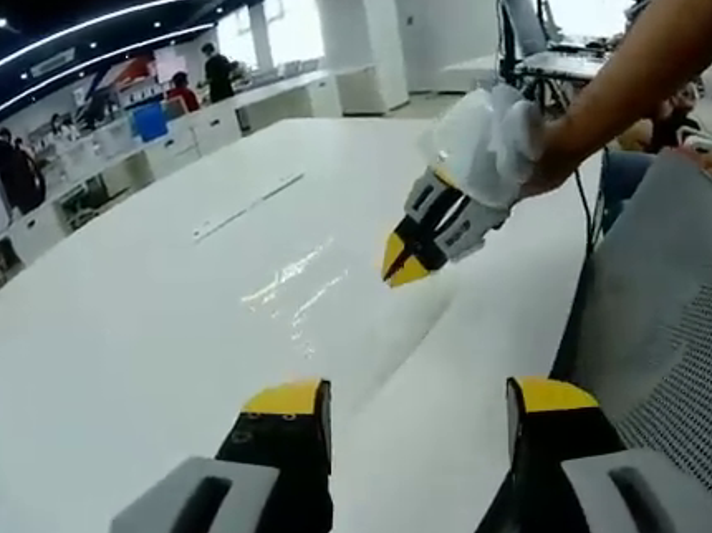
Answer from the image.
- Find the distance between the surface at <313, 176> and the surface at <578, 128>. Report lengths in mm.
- About 590 mm.
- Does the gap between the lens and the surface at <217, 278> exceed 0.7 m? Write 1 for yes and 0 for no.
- 0
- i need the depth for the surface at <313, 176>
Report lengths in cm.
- About 74.1 cm.
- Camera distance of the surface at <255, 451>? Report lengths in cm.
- About 7.8 cm.
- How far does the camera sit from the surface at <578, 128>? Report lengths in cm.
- About 22.3 cm.
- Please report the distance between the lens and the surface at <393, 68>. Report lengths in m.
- About 3.839 m.
